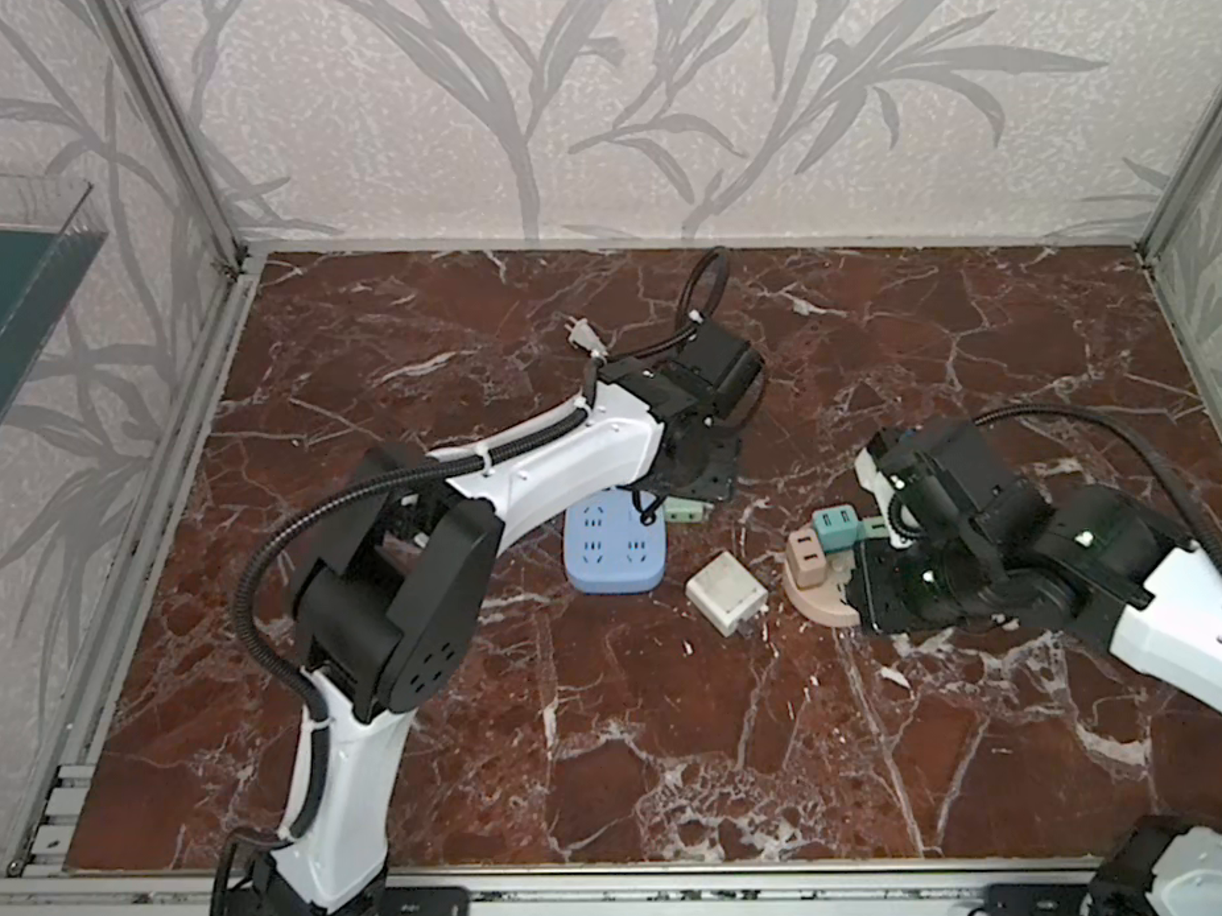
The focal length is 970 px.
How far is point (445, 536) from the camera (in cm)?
51.8
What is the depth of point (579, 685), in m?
0.884
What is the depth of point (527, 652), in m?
0.904
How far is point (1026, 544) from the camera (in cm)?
54.8
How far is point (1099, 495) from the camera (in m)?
0.558
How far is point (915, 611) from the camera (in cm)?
67.7
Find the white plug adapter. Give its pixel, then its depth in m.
(725, 589), 0.915 m
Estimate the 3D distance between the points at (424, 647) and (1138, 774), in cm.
66.5
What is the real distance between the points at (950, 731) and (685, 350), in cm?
42.4
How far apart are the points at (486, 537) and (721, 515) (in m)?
0.512
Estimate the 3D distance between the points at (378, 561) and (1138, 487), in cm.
82.1
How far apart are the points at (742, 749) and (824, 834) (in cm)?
9.4
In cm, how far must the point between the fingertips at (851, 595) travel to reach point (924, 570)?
13.5
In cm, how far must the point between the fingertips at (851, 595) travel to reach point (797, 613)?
15.7
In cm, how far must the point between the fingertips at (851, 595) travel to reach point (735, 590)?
16.0
